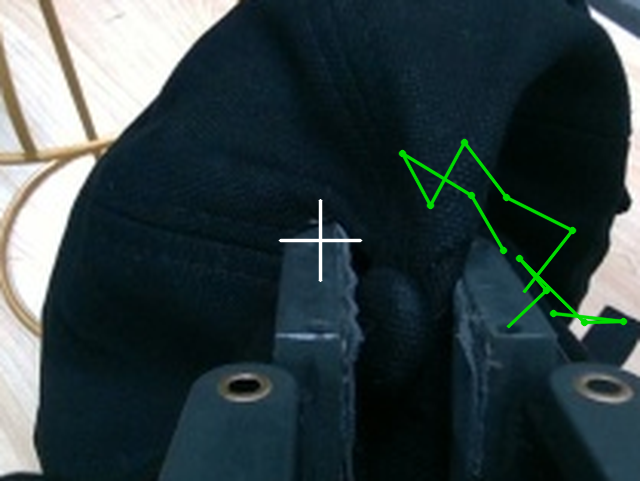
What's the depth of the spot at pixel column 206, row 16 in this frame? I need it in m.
0.527 metres or so.
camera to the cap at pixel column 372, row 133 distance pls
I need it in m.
0.107 metres or so.
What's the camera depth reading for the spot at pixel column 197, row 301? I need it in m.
0.115 metres, roughly.
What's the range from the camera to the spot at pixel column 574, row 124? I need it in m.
Approximately 0.161 metres.
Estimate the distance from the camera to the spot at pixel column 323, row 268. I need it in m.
That's 0.093 metres.
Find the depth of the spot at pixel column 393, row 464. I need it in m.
0.092 metres or so.
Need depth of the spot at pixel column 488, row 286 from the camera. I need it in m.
It's 0.089 metres away.
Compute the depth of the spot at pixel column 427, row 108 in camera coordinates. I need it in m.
That's 0.099 metres.
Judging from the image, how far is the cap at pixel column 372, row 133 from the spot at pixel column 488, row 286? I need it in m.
I'd say 0.033 metres.
